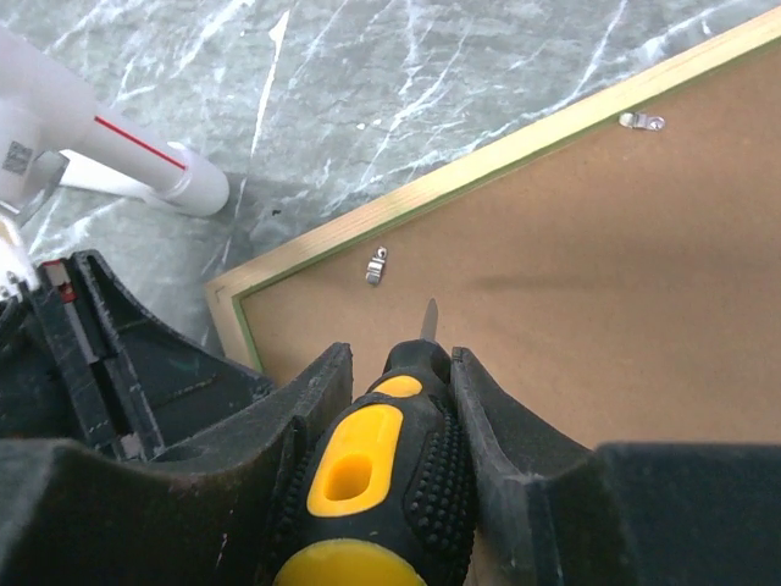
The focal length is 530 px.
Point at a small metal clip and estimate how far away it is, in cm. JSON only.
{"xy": [638, 121], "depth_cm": 29.2}
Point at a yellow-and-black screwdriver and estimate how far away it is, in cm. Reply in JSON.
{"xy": [377, 524], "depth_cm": 7.6}
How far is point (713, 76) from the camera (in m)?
0.293
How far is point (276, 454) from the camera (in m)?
0.079
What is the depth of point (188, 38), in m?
0.360
